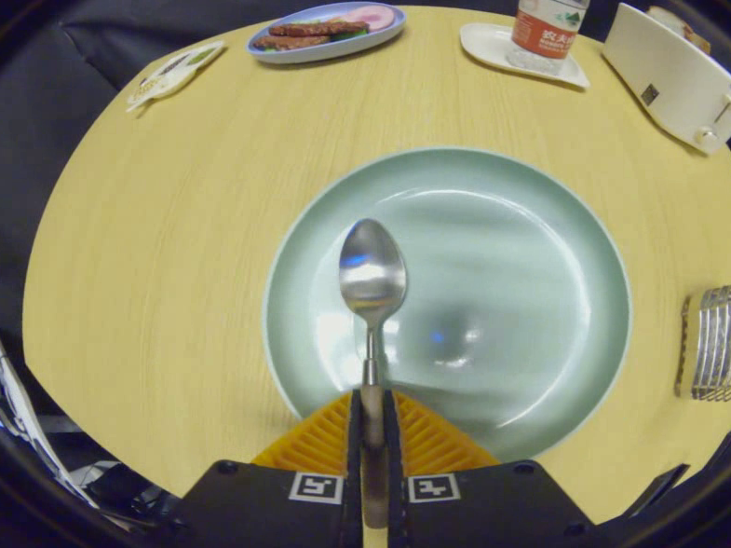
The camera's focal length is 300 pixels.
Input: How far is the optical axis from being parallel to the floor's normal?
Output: 15°
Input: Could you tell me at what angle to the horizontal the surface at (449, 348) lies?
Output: 0°
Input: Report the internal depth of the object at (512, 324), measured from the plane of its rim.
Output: 0.022 metres
